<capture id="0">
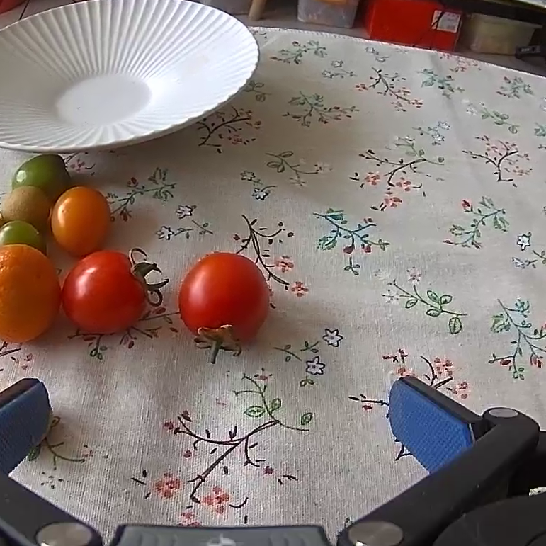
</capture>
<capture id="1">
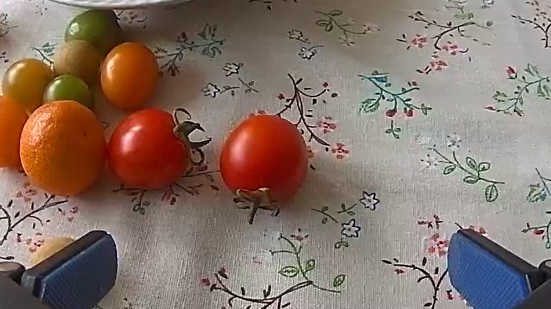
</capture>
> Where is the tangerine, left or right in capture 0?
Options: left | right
left
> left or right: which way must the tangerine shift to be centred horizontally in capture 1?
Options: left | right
right
